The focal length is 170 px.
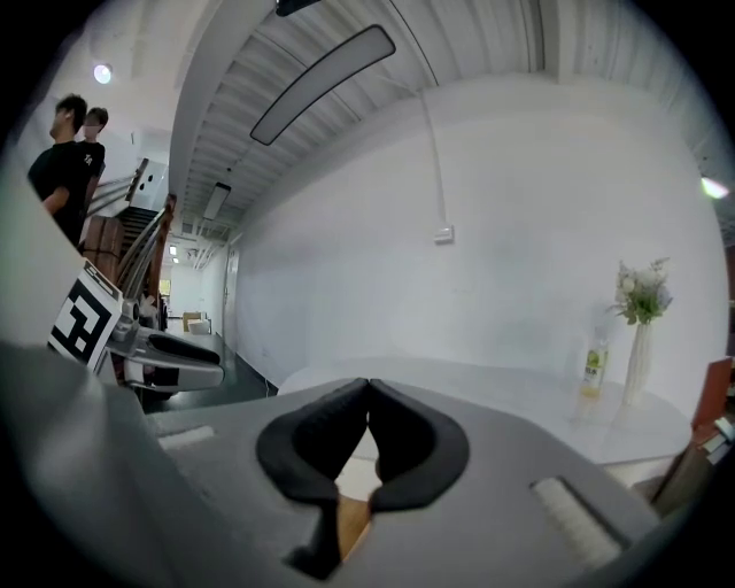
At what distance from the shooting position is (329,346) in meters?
1.139

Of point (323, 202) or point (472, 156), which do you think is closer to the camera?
point (472, 156)

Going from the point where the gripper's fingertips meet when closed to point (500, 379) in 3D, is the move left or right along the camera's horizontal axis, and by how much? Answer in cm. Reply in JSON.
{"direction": "right", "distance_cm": 48.4}

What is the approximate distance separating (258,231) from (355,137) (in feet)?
5.611

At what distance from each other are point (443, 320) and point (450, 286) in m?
0.158

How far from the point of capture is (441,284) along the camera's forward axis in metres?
0.761

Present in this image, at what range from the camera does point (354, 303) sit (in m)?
1.037

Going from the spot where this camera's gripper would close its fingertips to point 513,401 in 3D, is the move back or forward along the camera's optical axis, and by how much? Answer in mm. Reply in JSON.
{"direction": "forward", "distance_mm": 262}

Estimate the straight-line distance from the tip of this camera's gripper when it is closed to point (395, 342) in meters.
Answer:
0.802

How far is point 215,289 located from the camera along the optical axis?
374.0cm

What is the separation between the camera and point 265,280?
1.771 m

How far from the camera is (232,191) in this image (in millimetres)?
2085

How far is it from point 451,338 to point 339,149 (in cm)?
168.6

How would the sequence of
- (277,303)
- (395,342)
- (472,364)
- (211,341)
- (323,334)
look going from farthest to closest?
1. (211,341)
2. (277,303)
3. (323,334)
4. (395,342)
5. (472,364)

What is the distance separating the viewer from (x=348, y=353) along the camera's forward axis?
40.90 inches

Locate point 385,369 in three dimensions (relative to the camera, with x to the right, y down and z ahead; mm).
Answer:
(72, 307, 687)

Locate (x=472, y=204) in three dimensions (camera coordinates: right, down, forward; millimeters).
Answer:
(488, -422, 687)

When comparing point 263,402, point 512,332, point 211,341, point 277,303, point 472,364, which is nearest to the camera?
point 263,402

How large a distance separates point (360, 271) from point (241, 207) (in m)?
3.139

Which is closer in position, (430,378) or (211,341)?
(430,378)

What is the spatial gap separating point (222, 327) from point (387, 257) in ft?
13.094

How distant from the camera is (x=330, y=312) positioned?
1147mm

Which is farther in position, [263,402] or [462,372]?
[462,372]

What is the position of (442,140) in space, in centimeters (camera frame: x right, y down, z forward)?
(43.1, -89.3, 76.2)

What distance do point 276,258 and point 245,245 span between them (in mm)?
1312

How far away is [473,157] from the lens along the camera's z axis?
2.204 feet

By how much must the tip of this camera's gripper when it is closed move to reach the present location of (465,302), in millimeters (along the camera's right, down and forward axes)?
(430, -21, 589)
